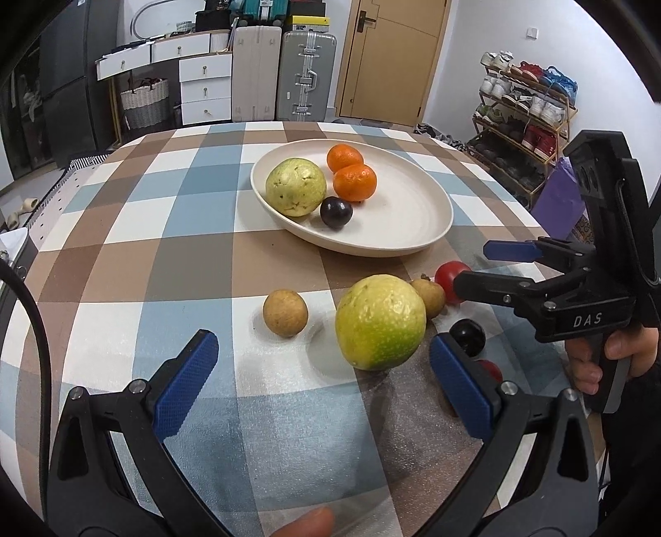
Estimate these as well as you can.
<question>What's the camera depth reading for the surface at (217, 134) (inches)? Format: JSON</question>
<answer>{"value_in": 15.9}</answer>
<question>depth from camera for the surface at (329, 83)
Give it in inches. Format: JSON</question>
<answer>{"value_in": 64.1}</answer>
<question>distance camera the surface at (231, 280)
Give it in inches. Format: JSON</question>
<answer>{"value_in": 7.5}</answer>
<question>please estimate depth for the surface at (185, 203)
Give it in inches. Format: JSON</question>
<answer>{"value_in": 9.9}</answer>
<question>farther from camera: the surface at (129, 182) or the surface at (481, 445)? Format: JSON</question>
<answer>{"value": "surface at (129, 182)"}</answer>
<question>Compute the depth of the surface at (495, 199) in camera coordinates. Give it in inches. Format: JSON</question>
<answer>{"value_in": 15.2}</answer>
